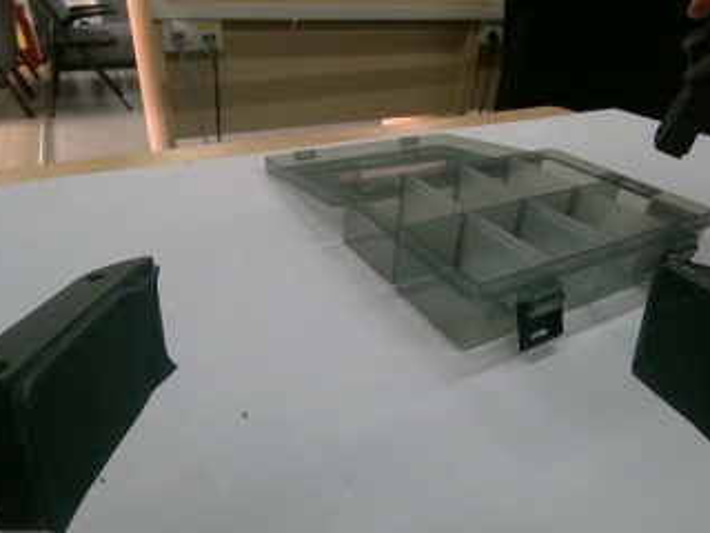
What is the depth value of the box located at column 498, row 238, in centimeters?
approximately 26.7 centimeters
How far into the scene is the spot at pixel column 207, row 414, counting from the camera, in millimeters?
approximately 202 millimeters
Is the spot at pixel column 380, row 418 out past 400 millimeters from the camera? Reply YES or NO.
NO
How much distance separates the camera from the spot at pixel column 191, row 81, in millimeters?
approximately 1510 millimeters
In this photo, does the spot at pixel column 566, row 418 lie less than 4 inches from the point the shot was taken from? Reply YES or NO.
NO
